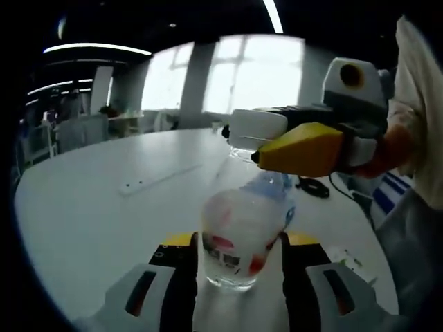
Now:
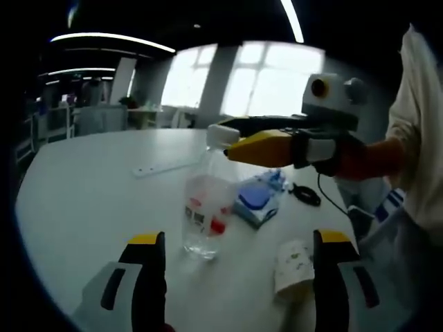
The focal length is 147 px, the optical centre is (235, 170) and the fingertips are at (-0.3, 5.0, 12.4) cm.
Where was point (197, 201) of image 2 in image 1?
[227, 242]
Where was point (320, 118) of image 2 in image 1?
[353, 111]
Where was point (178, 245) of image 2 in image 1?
[202, 278]
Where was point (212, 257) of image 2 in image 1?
[250, 286]
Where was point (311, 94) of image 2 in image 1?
[341, 83]
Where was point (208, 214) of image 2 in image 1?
[246, 255]
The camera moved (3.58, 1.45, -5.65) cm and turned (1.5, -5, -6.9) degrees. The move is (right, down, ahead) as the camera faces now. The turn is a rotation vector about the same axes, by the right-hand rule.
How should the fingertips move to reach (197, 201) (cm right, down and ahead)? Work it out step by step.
In image 1: (227, 242)
Lens distortion: small
Without the rotation = (227, 242) rotated by (-1.5, 5, 6.9) degrees = (231, 246)
Shift in y = 246 - 201 = 45 px
Pixels from centre = 246 - 170 = 76 px
Depth = (focal length * move down - pixels from centre * move ahead) / shift = (147 * 1.45 - 76 * (-5.65)) / 45 = (213.15 - (-429.4)) / 45 = 642.55 / 45 = 14.3 cm
Right of the camera = (x - centre x) * depth / focal length = (197 - 235) * 14.3 / 147 = -3.7 cm
Down from the camera = (y - centre y) * depth / focal length = (201 - 170) * 14.3 / 147 = 3.0 cm
Offset = (right, down, depth) - fingertips = (-3.7, 3.0, 14.3) - (-0.3, 5.0, 12.4) = (-3.4, -2.0, 1.9) cm
Is that point where the fingertips would close? no
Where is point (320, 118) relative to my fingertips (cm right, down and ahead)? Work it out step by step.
In image 1: (353, 111)
Lens distortion: too large to triangulate
Depth by eye: about 15.3 cm
Right of the camera: about 10.5 cm
Down from the camera: about -6.5 cm
Offset = (right, down, depth) - fingertips = (10.5, -6.5, 15.3) - (-0.3, 5.0, 12.4) = (10.8, -11.5, 2.9) cm
Is that point where the fingertips would close? no
